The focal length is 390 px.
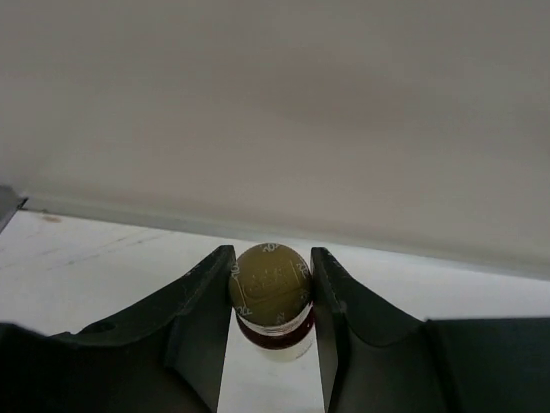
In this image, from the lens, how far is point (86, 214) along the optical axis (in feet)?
2.100

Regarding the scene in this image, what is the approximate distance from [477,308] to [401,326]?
2.087 ft

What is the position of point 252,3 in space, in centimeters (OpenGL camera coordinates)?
(-2.4, 21.5, -41.4)

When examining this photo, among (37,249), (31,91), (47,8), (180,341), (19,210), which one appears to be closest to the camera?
(180,341)

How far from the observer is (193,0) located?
1.367 feet

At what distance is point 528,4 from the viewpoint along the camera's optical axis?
0.390m

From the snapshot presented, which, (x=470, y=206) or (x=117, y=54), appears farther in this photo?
(x=470, y=206)

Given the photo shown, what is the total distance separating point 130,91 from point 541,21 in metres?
0.478

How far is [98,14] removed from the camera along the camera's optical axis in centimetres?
43.6

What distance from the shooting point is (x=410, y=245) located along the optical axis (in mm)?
678

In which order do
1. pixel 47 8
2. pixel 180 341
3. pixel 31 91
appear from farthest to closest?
1. pixel 31 91
2. pixel 47 8
3. pixel 180 341

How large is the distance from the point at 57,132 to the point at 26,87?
2.80 inches

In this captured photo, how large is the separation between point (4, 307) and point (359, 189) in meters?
0.513

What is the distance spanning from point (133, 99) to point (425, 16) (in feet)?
1.194

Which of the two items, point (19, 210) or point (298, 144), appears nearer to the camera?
point (298, 144)

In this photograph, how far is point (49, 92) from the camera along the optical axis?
516 millimetres

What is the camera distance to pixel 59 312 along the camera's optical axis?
1.684ft

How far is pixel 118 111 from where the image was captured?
1.729 ft

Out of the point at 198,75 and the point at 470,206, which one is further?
the point at 470,206

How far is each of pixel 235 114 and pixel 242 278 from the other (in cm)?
41.4

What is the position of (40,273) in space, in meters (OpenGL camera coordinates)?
(-0.328, -0.094, -0.548)

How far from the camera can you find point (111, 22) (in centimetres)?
44.2

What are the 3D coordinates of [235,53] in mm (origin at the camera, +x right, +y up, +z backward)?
(-46, 177, -455)
